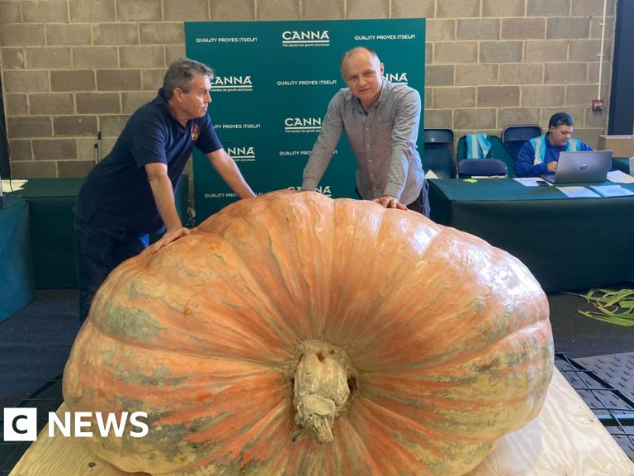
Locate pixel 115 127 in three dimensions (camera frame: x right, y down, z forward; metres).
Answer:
(-1.63, -0.89, 5.50)

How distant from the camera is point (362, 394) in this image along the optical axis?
1270 mm

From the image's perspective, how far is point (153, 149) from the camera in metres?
2.44

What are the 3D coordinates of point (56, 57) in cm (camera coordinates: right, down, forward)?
(-207, -143, 539)

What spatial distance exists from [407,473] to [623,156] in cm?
453

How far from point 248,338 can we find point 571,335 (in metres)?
2.77

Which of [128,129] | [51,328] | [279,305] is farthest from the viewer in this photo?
[51,328]

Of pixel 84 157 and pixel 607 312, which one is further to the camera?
pixel 84 157

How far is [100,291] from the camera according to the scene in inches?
55.0

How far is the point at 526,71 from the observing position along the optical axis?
557cm

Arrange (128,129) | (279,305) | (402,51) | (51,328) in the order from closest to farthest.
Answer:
(279,305)
(128,129)
(51,328)
(402,51)

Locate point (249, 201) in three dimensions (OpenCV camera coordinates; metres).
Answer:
(-0.15, -0.08, 1.52)

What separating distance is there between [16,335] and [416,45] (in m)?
3.28

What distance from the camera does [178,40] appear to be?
5.35 meters

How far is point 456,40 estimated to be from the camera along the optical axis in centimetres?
547

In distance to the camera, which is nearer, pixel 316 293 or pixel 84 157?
pixel 316 293

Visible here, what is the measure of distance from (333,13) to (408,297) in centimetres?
451

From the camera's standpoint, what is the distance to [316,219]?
1347 millimetres

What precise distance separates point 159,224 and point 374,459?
6.15 feet

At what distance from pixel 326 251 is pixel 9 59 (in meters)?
5.00

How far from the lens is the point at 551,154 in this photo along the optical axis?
4.82 m

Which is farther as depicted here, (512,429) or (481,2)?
(481,2)

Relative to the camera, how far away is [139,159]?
245 cm
